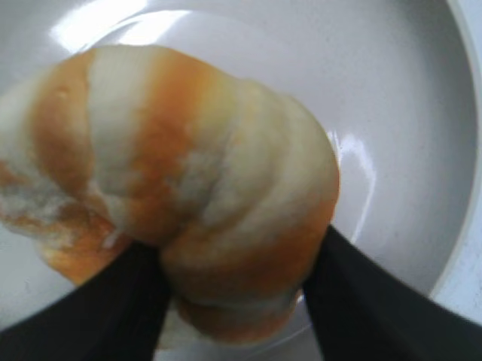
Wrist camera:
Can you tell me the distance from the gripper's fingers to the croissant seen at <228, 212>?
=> About 3.7cm
